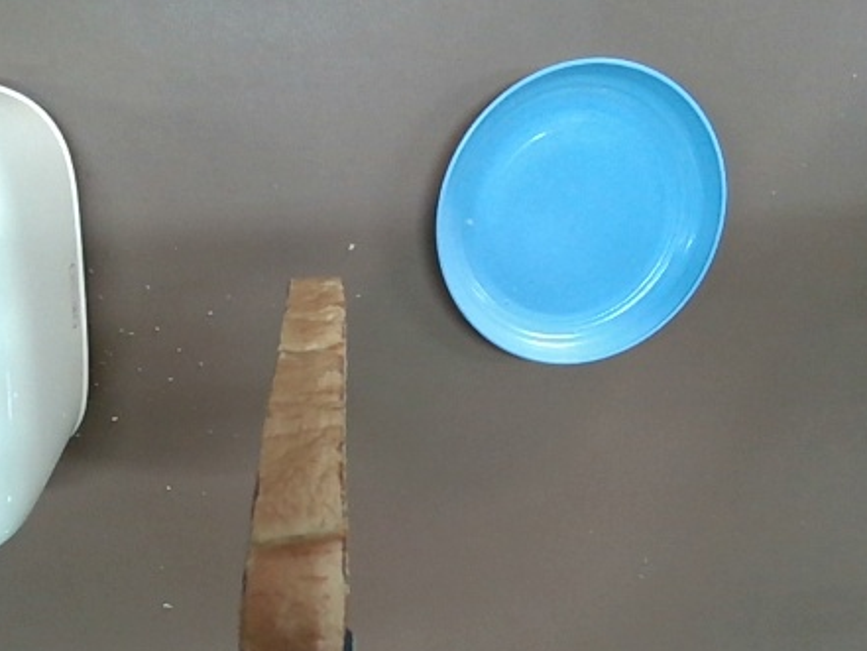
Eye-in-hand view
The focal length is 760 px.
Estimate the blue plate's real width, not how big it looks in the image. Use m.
about 0.196 m
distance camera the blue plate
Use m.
about 0.510 m
